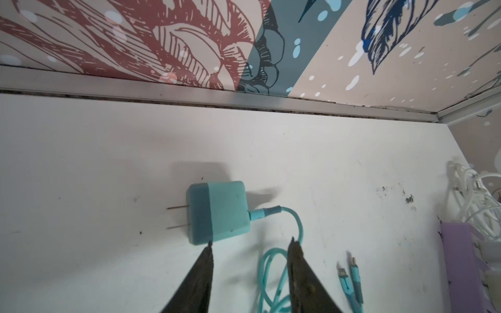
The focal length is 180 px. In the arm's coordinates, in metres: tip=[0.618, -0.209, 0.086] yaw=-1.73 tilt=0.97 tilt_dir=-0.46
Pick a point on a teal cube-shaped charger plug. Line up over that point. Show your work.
Teal cube-shaped charger plug: pixel (218, 209)
Spot straight below the gripper: (216, 250)
Error right in the picture ≈ -0.007 m
Error up in the picture ≈ 0.027 m
Picture right, in the arm's axes = (cos(yaw), sin(yaw)) = (cos(-1.73), sin(-1.73)) = (-0.159, -0.987)
Picture up, in the arm's axes = (-sin(yaw), cos(yaw)) = (0.987, -0.159)
Move = error right * picture right + error up * picture up = -0.007 * (-0.159, -0.987) + 0.027 * (0.987, -0.159) = (0.028, 0.003) m
Target = tip + move = (0.618, -0.209) + (0.028, 0.003) = (0.646, -0.206) m
Length of the move = sqrt(0.028^2 + 0.003^2) = 0.028 m
Already lined up (within 0.02 m)? 0.028 >= 0.02, so no
